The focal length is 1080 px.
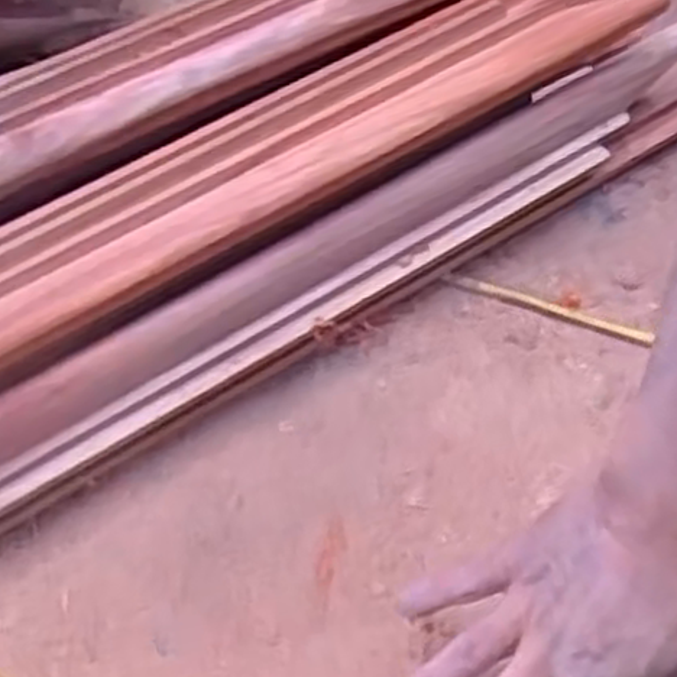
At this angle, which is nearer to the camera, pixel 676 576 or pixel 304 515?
pixel 676 576

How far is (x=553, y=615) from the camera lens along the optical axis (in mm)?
523

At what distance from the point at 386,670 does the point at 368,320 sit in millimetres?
200

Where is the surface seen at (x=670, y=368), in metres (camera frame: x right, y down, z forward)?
(0.145, 0.013, 0.470)

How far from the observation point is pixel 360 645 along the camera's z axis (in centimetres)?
62.6

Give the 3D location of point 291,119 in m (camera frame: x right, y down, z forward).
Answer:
(-0.028, -0.131, 0.640)

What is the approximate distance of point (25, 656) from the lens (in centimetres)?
64.0

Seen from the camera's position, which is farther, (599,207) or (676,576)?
(599,207)

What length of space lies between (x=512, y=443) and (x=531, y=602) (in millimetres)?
143

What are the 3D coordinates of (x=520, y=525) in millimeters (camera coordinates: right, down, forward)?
(107, 108, 646)

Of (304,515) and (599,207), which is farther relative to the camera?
(599,207)

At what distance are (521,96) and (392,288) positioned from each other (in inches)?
5.73

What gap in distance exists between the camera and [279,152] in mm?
630

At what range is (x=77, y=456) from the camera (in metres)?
0.639

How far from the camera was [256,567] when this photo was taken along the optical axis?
644 millimetres

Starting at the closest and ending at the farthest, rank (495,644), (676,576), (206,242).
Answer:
(676,576)
(495,644)
(206,242)

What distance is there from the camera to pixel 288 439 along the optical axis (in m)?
0.678

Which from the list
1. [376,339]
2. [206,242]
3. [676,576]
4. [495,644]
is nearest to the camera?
[676,576]

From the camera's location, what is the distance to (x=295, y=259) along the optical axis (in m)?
0.645

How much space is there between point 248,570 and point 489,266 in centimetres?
24.0

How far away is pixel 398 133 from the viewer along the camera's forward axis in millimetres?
629

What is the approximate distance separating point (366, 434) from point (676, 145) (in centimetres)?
29.6

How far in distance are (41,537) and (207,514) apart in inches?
3.82
